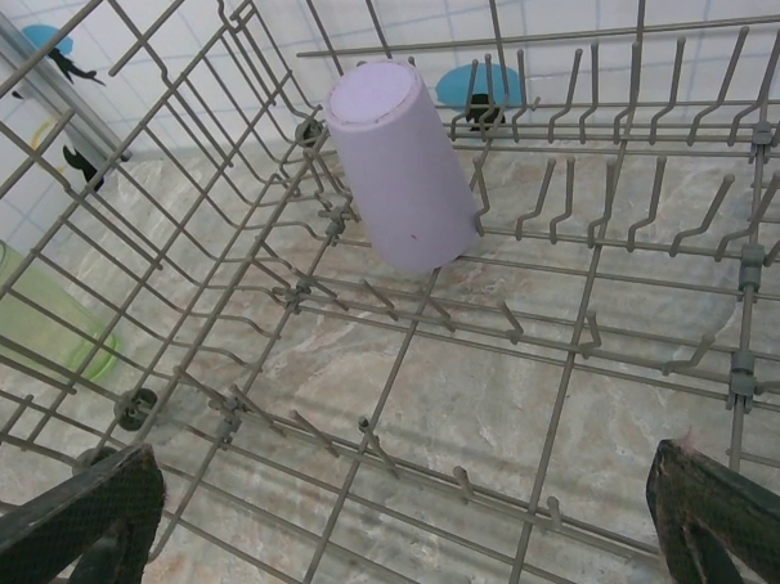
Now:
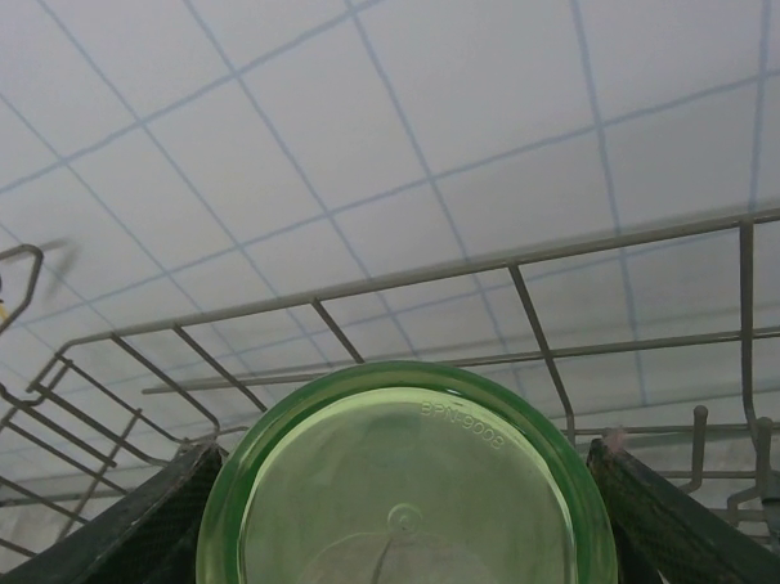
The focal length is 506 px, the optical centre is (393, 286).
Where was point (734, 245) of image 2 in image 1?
out of view
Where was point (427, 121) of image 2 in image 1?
out of view
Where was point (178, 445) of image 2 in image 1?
[307, 116]
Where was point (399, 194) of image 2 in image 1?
out of view
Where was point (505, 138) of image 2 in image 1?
out of view
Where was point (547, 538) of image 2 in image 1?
out of view
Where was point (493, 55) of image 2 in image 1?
out of view
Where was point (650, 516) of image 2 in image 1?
on the gripper
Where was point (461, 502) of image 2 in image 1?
out of view
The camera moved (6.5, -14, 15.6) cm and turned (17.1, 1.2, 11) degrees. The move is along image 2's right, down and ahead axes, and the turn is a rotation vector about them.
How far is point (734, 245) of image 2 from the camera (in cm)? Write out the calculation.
Match in image 1: out of view, so can't triangulate
Depth by eye: about 25.1 cm
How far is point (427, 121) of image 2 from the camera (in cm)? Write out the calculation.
Match in image 1: out of view, so can't triangulate
Depth by eye: about 23.0 cm
